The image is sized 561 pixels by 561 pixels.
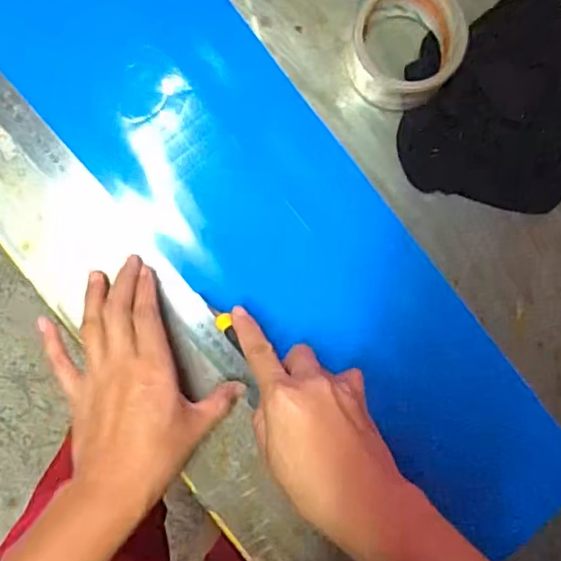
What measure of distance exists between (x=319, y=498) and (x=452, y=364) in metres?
0.22

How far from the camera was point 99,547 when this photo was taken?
1.113ft

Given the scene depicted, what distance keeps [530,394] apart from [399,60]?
0.32m

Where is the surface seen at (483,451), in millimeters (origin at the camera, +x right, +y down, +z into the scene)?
(191, 161, 535)

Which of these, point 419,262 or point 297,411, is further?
point 419,262

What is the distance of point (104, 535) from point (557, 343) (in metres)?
0.42

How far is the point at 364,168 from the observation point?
0.50 meters

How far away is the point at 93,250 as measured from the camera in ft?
1.58

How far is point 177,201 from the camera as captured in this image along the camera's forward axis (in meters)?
0.51

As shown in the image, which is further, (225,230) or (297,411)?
(225,230)

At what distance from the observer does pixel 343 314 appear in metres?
0.52

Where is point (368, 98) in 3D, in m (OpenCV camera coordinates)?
(0.074, -0.155, 0.485)

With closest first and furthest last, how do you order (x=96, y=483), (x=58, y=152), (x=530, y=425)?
(x=96, y=483) → (x=58, y=152) → (x=530, y=425)

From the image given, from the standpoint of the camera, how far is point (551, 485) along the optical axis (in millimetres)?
526

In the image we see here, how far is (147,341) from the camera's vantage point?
1.397 feet

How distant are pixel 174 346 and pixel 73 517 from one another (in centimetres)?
16.5

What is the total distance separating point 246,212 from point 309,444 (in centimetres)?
22.2

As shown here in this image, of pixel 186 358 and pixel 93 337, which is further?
pixel 186 358

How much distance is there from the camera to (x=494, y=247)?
51.7 centimetres

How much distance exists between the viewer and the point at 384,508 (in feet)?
1.16

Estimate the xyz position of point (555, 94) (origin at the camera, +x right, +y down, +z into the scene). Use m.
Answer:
(0.235, -0.159, 0.485)

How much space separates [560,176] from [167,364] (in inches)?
14.91

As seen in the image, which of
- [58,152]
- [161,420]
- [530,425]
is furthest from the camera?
[530,425]
